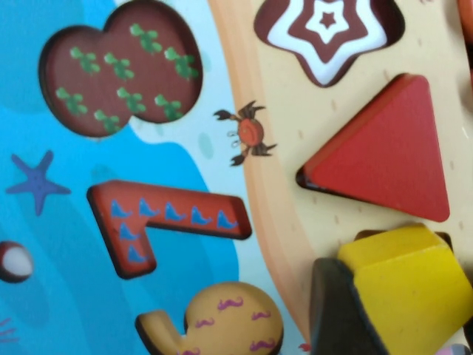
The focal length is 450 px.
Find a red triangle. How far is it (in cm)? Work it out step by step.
Location: (381, 160)
Endpoints: (371, 202), (405, 74)
Size in the image = √((405 - 371)² + (202 - 74)²) = 132 px
Real size ≈ 3.0 cm
Distance from the camera = focal length · real size / size in the image = 450 · 3.0 / 132 = 10.2 cm
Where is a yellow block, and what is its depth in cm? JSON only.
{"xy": [412, 285], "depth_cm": 10.4}
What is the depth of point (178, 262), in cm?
11.4
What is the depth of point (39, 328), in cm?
11.9
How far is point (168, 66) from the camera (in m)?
0.11
